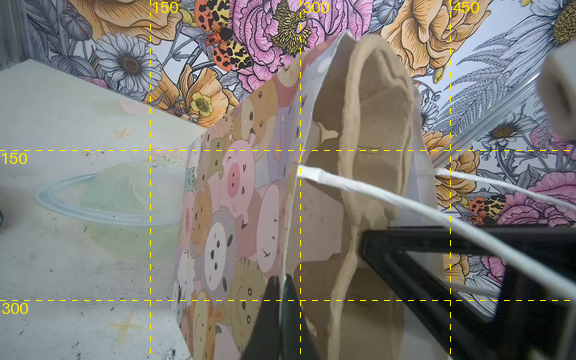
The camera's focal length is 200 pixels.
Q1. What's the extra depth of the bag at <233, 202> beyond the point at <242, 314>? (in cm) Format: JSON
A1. {"answer_cm": 3.2}

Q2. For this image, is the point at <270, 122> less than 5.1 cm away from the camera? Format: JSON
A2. {"answer": false}

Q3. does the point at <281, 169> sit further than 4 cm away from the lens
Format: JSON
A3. {"answer": true}

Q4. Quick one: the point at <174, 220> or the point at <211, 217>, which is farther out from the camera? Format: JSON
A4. {"answer": "point at <174, 220>"}

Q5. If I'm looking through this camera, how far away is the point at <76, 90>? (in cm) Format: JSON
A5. {"answer_cm": 40.3}

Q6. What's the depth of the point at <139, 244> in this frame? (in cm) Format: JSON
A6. {"answer_cm": 28.0}

